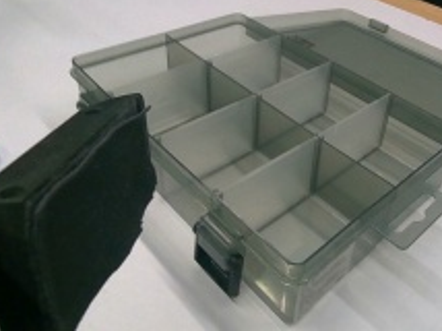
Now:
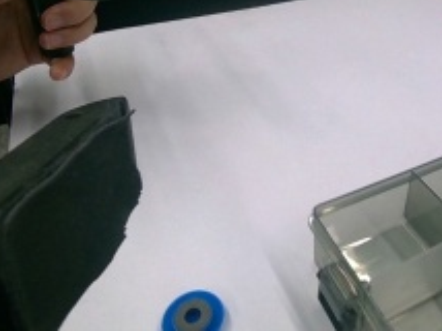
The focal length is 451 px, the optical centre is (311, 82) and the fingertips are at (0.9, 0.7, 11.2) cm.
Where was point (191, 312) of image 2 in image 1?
out of view
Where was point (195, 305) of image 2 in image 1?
out of view
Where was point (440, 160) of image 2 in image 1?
[193, 27]
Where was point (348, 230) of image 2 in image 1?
[110, 77]
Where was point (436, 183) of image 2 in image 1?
[194, 46]
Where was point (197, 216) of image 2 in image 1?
out of view
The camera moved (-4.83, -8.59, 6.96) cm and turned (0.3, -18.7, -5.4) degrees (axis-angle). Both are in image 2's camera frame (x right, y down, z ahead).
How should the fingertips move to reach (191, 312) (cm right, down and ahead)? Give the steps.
Match in image 1: out of view, so can't triangulate
Depth by eye ~ 21.9 cm
Right of the camera ~ -5.9 cm
Down from the camera ~ 11.3 cm
From the fingertips = (right, down, depth) - fingertips = (-5.9, 11.3, 21.9) - (0.9, 0.7, 11.2) = (-6.8, 10.6, 10.7) cm
Between the fingers? no
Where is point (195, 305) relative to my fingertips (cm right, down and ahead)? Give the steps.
Match in image 1: out of view, so can't triangulate
Depth by eye ~ 21.9 cm
Right of the camera = (x - centre x) * depth / focal length = (195 - 311) * 21.9 / 451 = -5.6 cm
Down from the camera = (y - centre y) * depth / focal length = (305 - 82) * 21.9 / 451 = 10.8 cm
From the fingertips = (right, down, depth) - fingertips = (-5.6, 10.8, 21.9) - (0.9, 0.7, 11.2) = (-6.5, 10.1, 10.7) cm
Between the fingers? no
